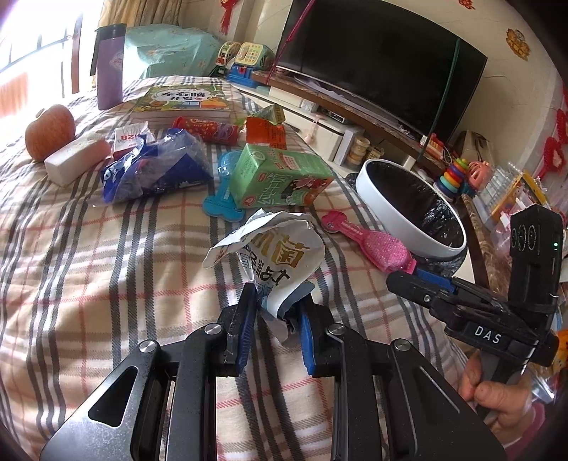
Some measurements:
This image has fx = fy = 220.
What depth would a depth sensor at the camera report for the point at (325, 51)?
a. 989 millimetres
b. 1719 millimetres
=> a. 989 millimetres
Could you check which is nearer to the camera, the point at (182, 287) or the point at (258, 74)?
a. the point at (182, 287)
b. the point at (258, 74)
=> a. the point at (182, 287)
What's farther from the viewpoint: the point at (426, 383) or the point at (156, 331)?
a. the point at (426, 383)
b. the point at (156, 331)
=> b. the point at (156, 331)
